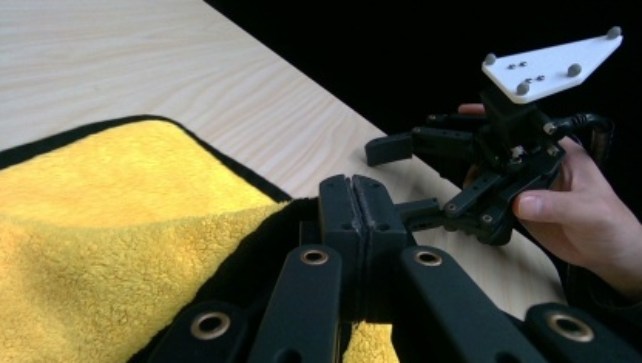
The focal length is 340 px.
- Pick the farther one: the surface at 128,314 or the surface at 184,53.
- The surface at 184,53
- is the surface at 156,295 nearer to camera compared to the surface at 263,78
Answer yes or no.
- Yes
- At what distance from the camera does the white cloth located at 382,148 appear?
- White cloth not found
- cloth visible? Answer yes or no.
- Yes
